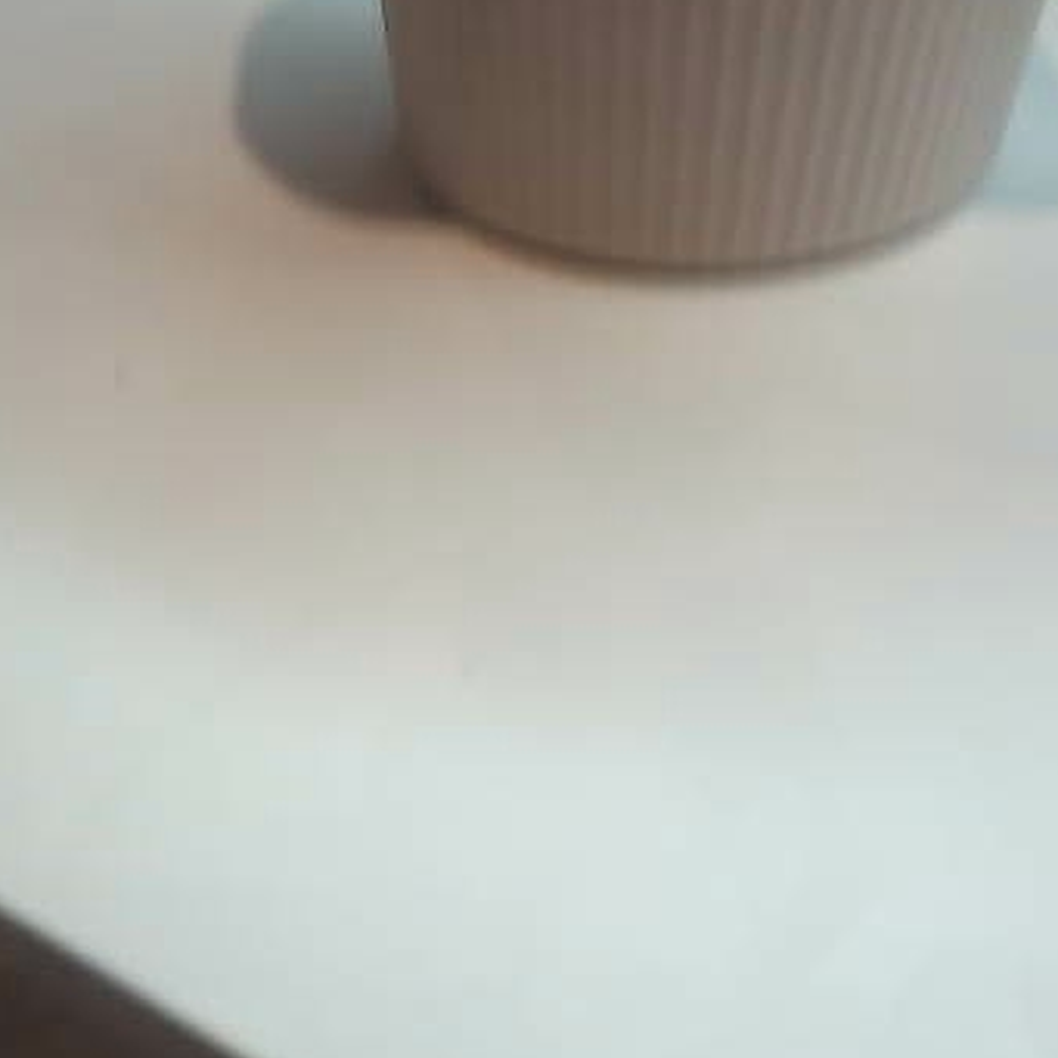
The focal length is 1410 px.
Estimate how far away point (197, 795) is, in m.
0.277
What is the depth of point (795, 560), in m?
0.317
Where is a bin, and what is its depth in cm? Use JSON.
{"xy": [724, 79], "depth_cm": 35.5}
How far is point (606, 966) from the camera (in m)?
0.244
